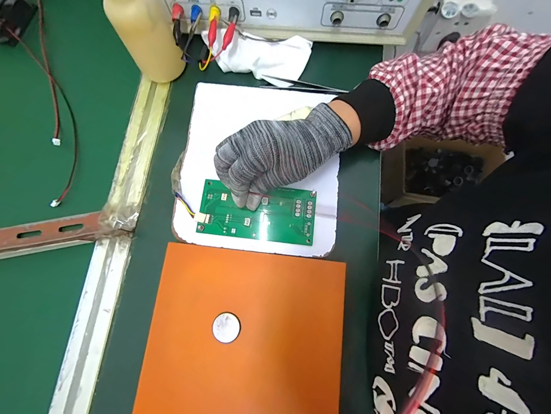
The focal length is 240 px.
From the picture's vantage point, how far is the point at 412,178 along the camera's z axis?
92.6 centimetres

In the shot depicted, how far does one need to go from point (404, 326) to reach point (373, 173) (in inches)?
7.04

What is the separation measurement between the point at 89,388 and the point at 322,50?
0.50 m

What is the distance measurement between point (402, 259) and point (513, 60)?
20.7 centimetres

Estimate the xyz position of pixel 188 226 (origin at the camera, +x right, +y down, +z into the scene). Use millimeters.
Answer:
(-102, 23, 282)

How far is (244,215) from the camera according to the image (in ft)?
0.93

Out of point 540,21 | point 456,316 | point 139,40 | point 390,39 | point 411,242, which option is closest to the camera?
point 456,316

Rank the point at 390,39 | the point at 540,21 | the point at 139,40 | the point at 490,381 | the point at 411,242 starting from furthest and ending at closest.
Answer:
the point at 540,21, the point at 390,39, the point at 139,40, the point at 411,242, the point at 490,381

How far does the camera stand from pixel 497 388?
154 mm

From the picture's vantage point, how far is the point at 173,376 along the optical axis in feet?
0.76

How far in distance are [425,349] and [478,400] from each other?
0.126ft

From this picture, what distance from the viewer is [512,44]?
8.80 inches

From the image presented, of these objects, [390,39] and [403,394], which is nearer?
[403,394]

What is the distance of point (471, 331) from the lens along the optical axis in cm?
17.3

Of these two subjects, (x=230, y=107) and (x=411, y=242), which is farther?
(x=230, y=107)

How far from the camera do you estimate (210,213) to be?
0.28 meters

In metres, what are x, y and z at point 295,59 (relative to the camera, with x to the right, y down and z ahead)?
(0.028, -0.206, 0.336)

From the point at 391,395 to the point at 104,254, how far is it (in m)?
0.34

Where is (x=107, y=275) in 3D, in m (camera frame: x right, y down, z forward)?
(-0.202, 0.082, 0.289)

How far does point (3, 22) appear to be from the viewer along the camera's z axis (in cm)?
35.0

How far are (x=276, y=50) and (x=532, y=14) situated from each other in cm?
50.7

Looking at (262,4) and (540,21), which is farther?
(540,21)

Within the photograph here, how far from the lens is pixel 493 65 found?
22.8cm
